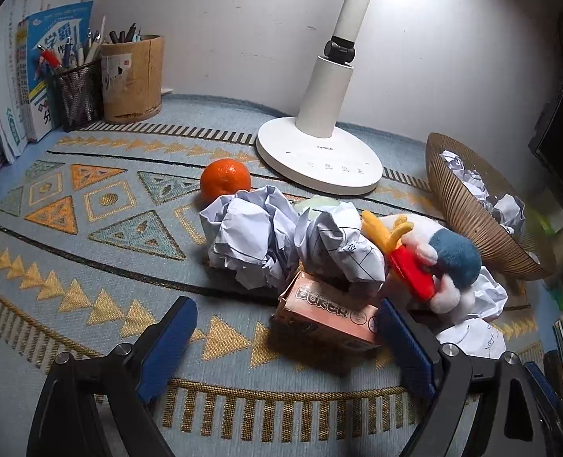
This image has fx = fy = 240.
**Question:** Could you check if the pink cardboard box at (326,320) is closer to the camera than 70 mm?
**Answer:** No

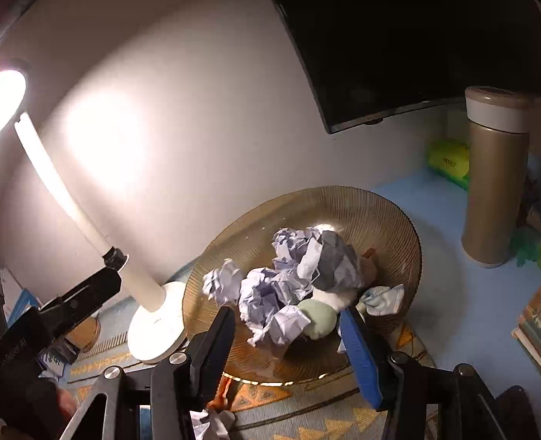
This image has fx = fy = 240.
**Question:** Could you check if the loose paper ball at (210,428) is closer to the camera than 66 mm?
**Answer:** No

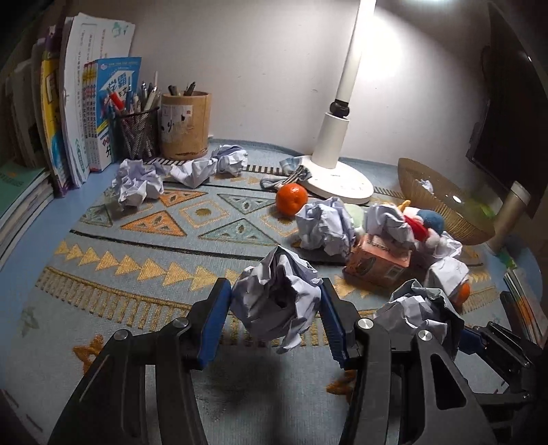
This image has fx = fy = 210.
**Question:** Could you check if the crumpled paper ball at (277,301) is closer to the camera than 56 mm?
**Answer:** No

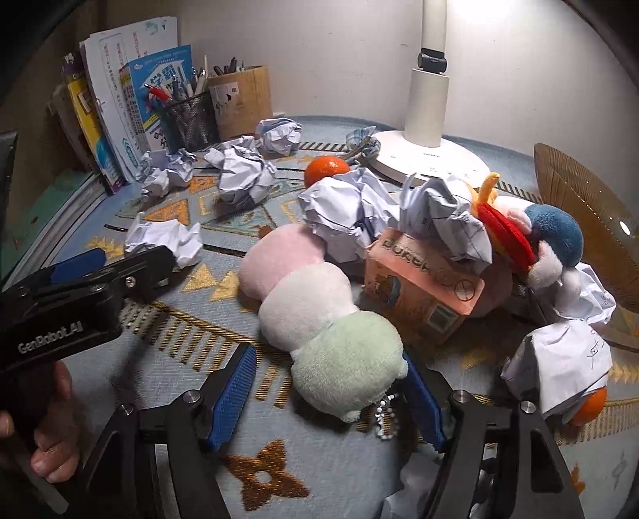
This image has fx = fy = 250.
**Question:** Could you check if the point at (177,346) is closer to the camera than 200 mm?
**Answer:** Yes

